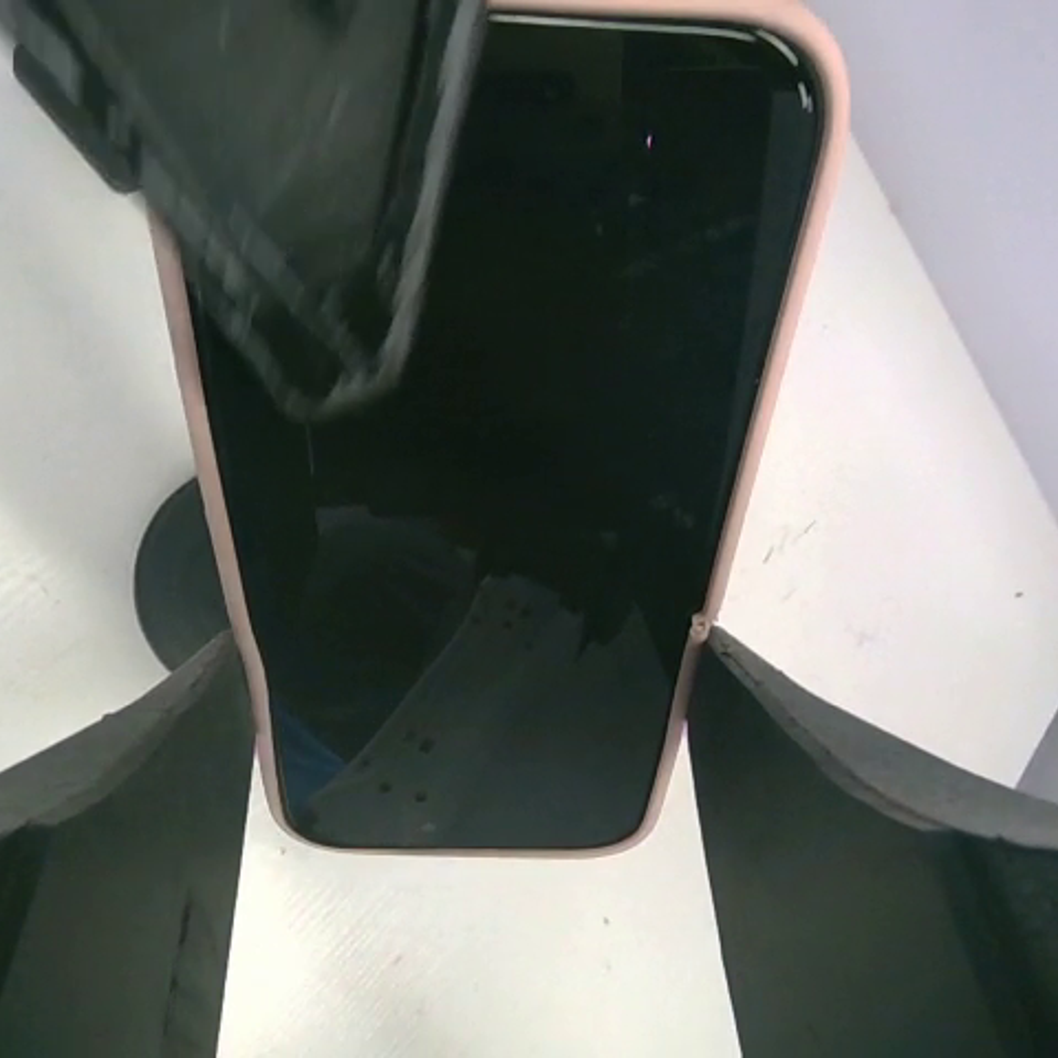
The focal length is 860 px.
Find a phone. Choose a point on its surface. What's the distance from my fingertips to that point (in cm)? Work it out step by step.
Where the fingertips would meet: at (475, 642), depth ~ 14.9 cm
Phone: at (472, 567), depth ~ 12.2 cm
Forward = object depth - fingertip depth = 12.2 - 14.9 = -2.7 cm
Right of the fingertips ~ 0.0 cm
Down from the fingertips ~ -1.4 cm
Distance = sqrt(forward**2 + right**2 + down**2) = sqrt((-2.7)**2 + 0.0**2 + (-1.4)**2) = 3.0 cm
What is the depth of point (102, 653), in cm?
35.5
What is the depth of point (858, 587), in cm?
58.0
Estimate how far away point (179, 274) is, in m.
0.10
